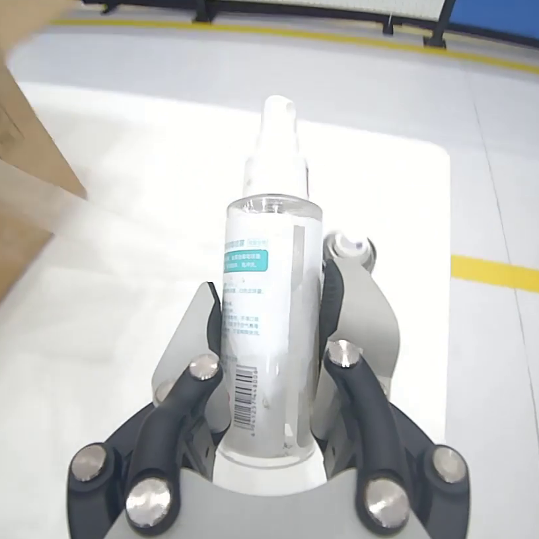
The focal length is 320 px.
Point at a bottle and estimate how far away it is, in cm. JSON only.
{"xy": [273, 228], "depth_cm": 10.7}
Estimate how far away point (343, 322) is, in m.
0.10
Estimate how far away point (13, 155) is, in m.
0.27
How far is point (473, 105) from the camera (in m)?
1.61
